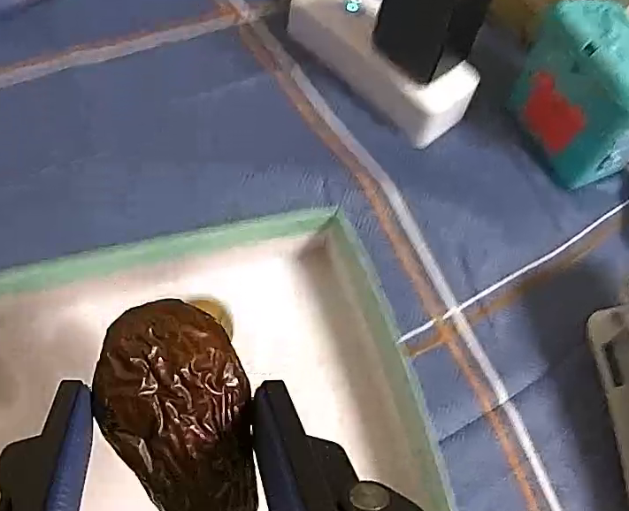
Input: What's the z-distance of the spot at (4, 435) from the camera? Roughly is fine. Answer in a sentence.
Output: The spot at (4, 435) lies at roughly 7in from the camera.
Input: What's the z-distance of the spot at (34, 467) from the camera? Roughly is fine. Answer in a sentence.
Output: The spot at (34, 467) lies at roughly 3in from the camera.
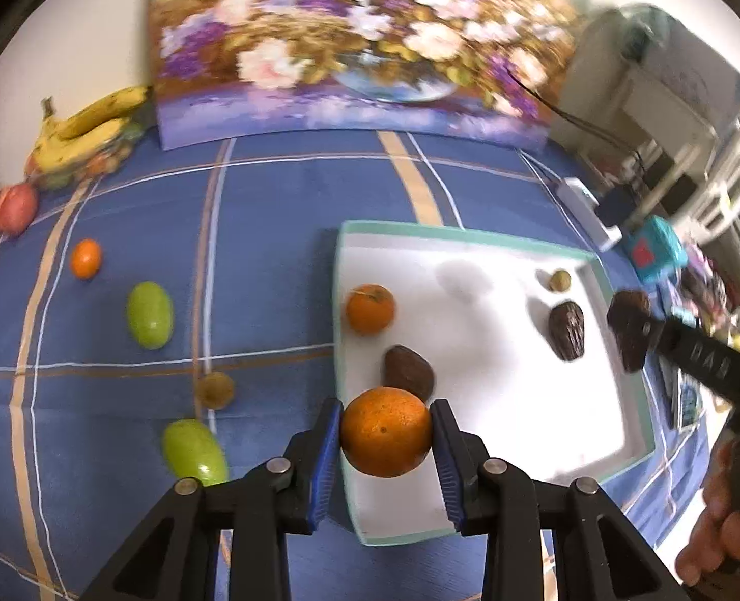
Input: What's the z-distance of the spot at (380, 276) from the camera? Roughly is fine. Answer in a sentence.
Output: The spot at (380, 276) lies at roughly 10in from the camera.
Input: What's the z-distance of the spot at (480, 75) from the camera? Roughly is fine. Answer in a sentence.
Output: The spot at (480, 75) lies at roughly 13in from the camera.
